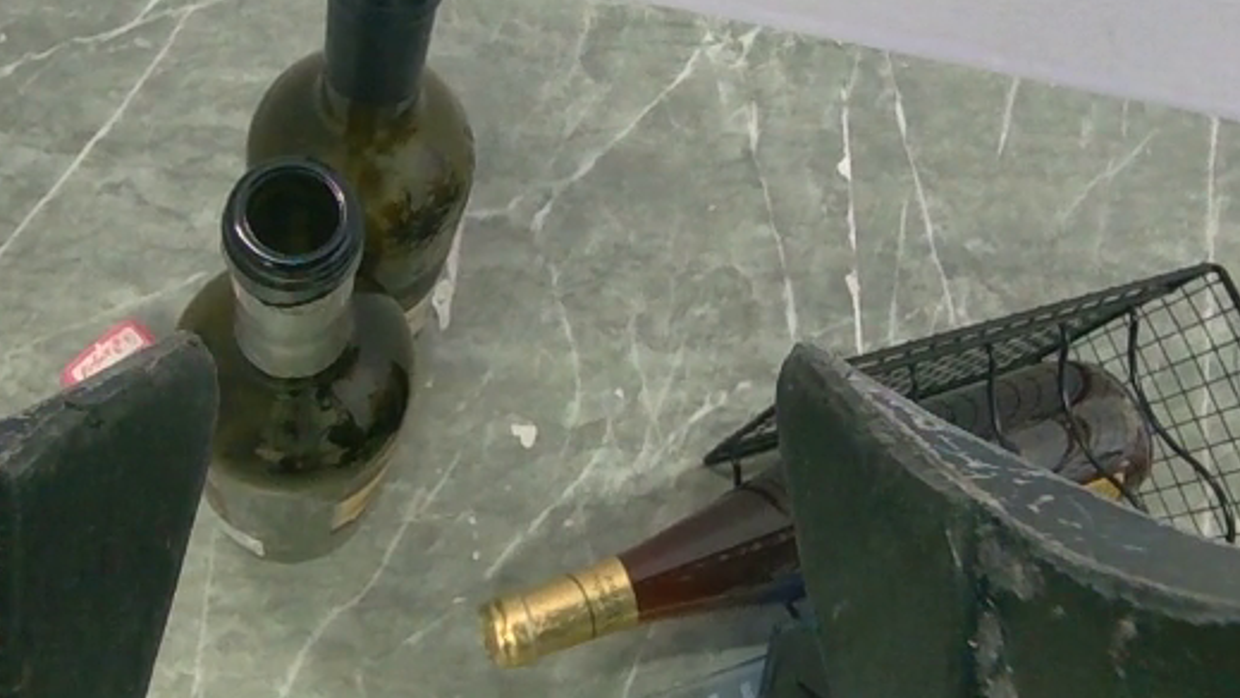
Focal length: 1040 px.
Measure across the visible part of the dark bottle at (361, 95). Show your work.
Actual span ≈ 6.0 cm
Endpoints: (290, 69), (472, 137)
Span in the image = sqrt((472 - 290)^2 + (137 - 69)^2) = 194 px
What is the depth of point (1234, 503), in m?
0.567
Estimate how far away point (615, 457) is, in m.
0.503
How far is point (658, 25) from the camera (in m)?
0.616
